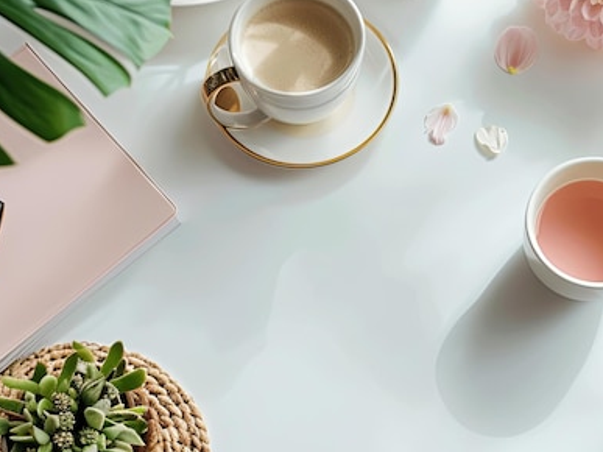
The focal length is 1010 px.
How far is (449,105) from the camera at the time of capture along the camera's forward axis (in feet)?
3.21

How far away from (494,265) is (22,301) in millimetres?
427

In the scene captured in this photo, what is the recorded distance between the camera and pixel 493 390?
91cm

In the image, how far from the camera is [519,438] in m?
0.90

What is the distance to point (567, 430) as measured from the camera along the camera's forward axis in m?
0.90

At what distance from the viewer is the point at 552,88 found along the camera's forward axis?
3.21 feet

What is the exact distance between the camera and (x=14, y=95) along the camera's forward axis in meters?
0.60

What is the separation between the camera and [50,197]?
0.94 meters

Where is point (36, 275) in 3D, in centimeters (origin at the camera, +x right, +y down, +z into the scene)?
(-23, 4, 92)

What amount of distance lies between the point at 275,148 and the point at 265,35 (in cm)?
11

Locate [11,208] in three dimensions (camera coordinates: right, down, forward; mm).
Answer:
(-260, -16, 933)

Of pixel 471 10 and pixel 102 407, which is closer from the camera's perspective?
pixel 102 407

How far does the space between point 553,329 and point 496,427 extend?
105mm

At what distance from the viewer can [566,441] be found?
897mm

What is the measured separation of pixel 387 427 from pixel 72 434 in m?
0.28

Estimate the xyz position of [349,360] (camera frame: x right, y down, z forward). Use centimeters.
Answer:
(4, 12, 92)

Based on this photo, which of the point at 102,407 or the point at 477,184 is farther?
the point at 477,184

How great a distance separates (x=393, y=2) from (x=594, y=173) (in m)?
0.27

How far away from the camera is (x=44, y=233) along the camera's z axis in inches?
36.6

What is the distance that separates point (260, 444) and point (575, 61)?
48 centimetres
